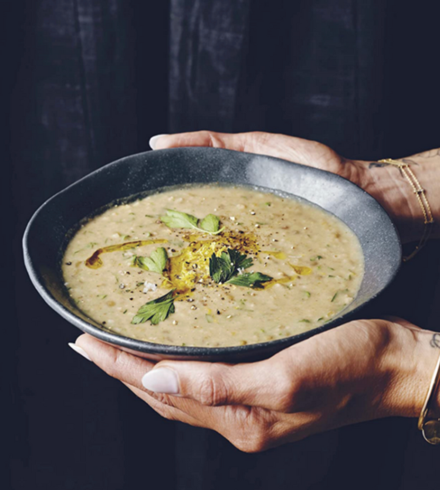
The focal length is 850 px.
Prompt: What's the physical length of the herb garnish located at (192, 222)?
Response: 3.9 cm.

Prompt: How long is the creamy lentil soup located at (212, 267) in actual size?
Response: 16.7 cm.

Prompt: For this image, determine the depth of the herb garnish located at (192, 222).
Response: 50.9 cm.

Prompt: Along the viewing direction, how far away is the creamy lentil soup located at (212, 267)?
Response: 46.5 cm.

